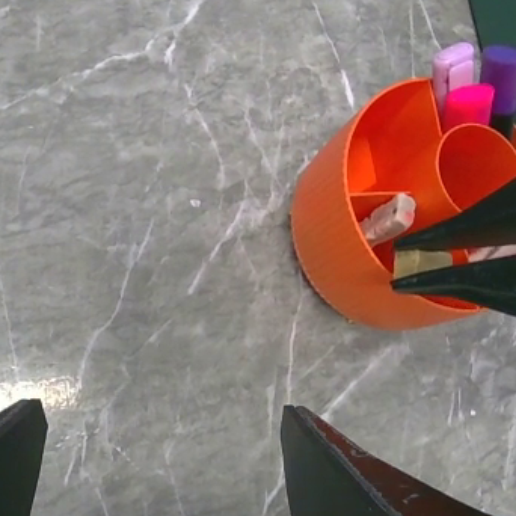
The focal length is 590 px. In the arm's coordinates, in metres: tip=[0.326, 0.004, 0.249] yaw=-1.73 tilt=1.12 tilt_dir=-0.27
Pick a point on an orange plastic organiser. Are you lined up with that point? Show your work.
Orange plastic organiser: pixel (338, 230)
Going straight down, the gripper lands at: (100, 454)
Gap right in the image: about 0.128 m
Gap up in the image: about 0.130 m
Image right, in the arm's axes = (cos(yaw), sin(yaw)) = (cos(-1.73), sin(-1.73)) = (-0.159, -0.987)
Image up, in the arm's axes = (-sin(yaw), cos(yaw)) = (0.987, -0.159)
Move = gap right * image right + gap up * image up = 0.128 * (-0.159, -0.987) + 0.130 * (0.987, -0.159) = (0.108, -0.147) m
Goal = tip + move = (0.326, 0.004) + (0.108, -0.147) = (0.434, -0.143) m
Distance to move = sqrt(0.108^2 + (-0.147)^2) = 0.182 m
Lined up (within 0.02 m)? 0.182 >= 0.02, so no
